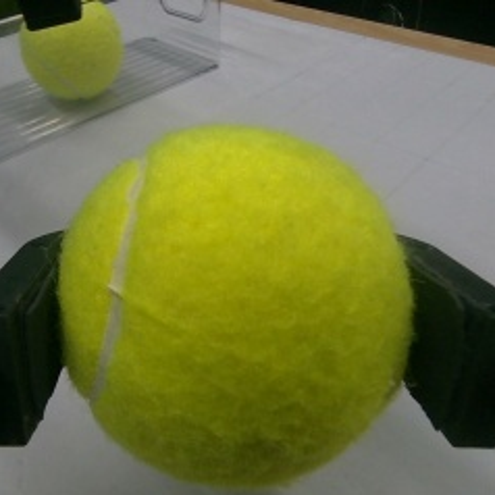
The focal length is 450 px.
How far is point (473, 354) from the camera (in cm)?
6.6
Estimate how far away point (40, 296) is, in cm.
7.1
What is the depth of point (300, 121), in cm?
28.3
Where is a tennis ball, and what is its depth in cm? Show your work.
Location: (71, 53)
Endpoints: (28, 70), (119, 40)
Span in the image = sqrt((119 - 28)**2 + (70 - 40)**2) = 96 px
True span ~ 6.0 cm
Depth = focal length * true span / span in the image = 450 * 6.0 / 96 = 28.1 cm
